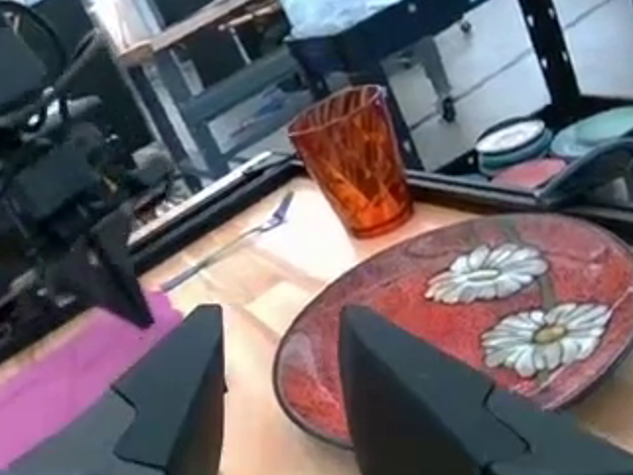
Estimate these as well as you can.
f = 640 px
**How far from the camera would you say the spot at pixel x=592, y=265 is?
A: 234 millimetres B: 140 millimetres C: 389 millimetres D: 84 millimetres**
C

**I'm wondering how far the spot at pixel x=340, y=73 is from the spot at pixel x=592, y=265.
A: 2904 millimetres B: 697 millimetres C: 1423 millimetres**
C

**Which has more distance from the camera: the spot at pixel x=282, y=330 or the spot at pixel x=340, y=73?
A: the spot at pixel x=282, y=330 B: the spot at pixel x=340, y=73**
B

